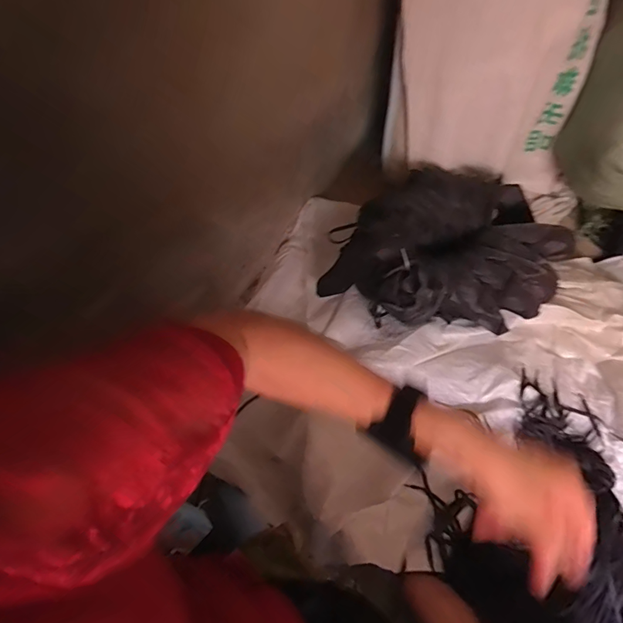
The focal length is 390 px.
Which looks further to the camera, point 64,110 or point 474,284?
point 474,284

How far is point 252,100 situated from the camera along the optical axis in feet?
1.855

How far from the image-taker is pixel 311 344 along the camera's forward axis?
1.081 feet

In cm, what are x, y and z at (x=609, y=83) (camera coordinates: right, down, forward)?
(67.9, -52.0, 89.7)

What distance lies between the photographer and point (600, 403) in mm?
924

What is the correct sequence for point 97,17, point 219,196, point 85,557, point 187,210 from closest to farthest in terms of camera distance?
point 85,557 → point 97,17 → point 187,210 → point 219,196

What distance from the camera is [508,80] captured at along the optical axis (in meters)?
0.869

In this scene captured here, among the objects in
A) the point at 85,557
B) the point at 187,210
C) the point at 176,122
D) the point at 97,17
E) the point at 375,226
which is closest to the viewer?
the point at 85,557

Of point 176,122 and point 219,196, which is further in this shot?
point 219,196

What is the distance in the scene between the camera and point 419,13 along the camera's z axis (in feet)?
2.577

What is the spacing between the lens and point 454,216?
3.203 feet

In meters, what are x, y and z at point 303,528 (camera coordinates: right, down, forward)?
(-0.015, 0.402, 0.728)

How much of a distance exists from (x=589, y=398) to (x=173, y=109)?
104.7cm

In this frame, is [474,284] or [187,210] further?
[474,284]

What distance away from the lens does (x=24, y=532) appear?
0.153 meters

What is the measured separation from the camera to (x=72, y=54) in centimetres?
17.1

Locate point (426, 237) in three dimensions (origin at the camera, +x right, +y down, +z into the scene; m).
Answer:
(0.268, -0.173, 0.919)

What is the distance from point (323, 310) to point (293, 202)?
288 millimetres

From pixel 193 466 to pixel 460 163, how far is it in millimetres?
1067

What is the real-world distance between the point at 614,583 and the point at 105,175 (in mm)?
948

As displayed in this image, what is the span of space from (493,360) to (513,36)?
0.690 metres

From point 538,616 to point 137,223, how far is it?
0.858m

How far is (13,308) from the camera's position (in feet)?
1.439
